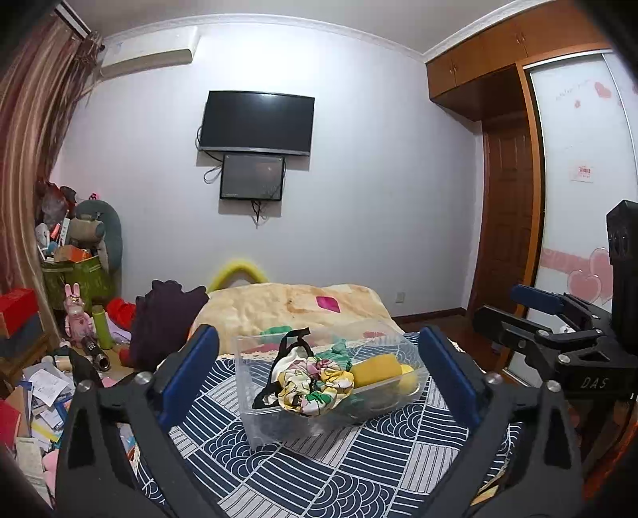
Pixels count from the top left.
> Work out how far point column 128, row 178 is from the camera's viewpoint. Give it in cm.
123.2 cm
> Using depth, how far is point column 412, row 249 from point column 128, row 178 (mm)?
2234 mm
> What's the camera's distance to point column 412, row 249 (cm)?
192.6 cm
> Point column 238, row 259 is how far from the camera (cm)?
157.1 cm
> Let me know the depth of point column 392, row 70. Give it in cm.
156.7 cm
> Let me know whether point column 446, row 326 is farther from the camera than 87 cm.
yes
